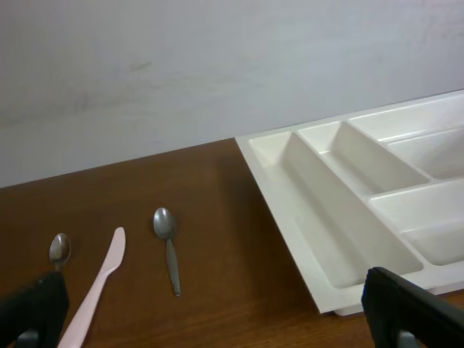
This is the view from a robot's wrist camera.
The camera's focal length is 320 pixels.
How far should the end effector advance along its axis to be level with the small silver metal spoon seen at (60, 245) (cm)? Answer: 24.9 centimetres along the approach axis.
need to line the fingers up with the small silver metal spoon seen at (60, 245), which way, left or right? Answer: Left, I think.
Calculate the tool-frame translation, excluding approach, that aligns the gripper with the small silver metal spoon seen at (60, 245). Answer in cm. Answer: Move the gripper 20.2 centimetres to the left and 18.5 centimetres down.
